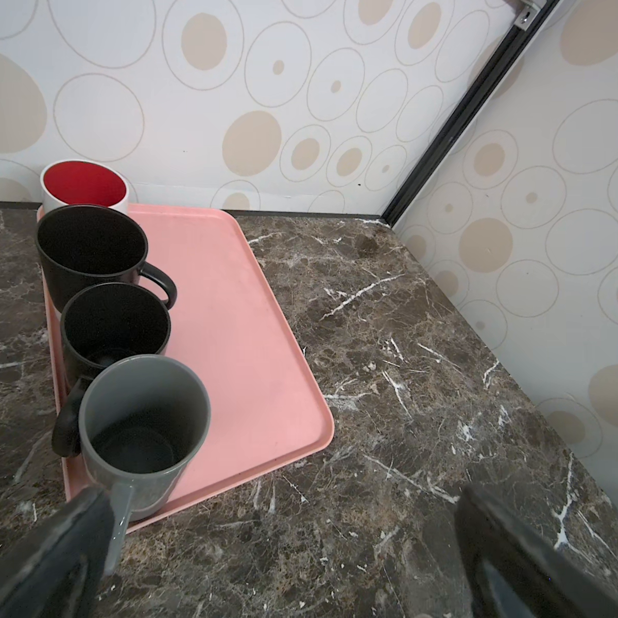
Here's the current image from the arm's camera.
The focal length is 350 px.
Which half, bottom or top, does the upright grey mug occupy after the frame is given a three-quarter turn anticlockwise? Top.
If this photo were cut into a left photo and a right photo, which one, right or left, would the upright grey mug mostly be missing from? Right.
